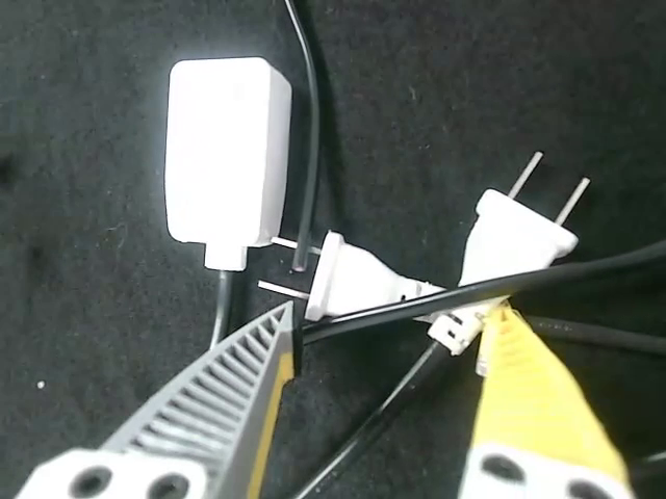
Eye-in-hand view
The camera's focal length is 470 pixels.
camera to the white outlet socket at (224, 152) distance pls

About 12.6 cm.

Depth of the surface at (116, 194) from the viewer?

Around 15.6 cm.

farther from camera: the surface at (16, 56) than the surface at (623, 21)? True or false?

True.

